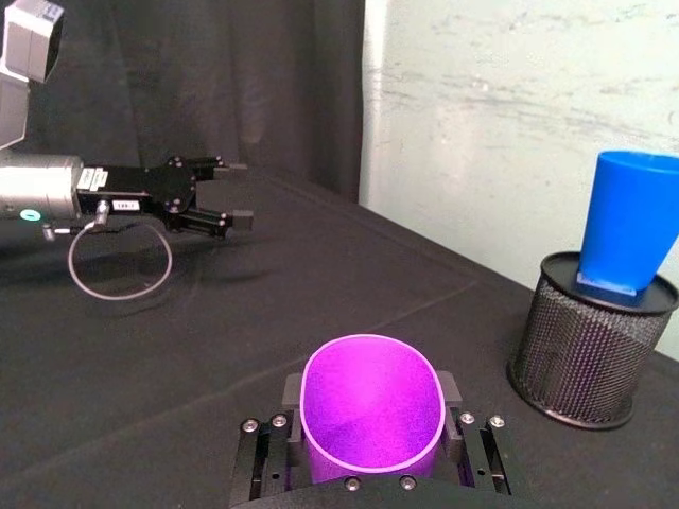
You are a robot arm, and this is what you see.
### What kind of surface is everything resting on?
Things are resting on a surface covered with dark, black-looking cloth.

### depth check: point [589, 18] vs point [157, 23], which is farther
Answer in a sentence.
Point [157, 23] lies farther out.

### distance camera the cup at [372, 404]
Tell me briefly.
172mm.

### Tell me the distance from the viewpoint to point [504, 100]. Tell me briefly.
Approximately 732mm.

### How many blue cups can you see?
Just one.

### What's the z-distance of point [128, 300] from the camera? Answer in a sentence.
Point [128, 300] sits about 407mm away.

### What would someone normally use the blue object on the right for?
It is a cup, normally used for holding drinks.

